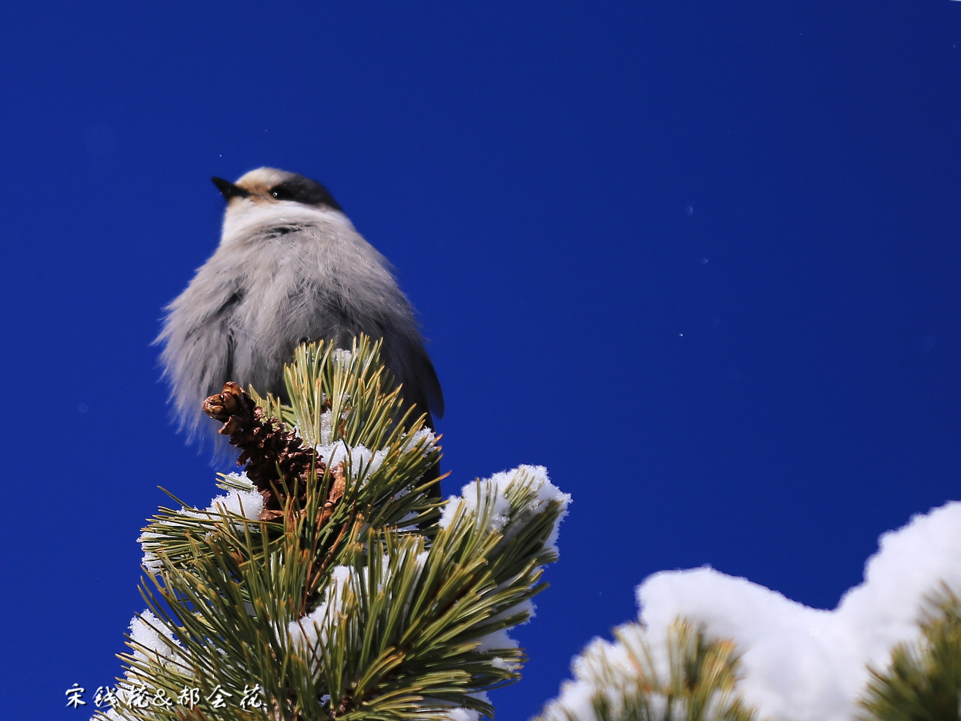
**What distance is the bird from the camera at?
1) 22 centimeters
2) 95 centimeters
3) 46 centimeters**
3

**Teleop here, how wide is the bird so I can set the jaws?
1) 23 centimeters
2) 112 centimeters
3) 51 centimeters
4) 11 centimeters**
4

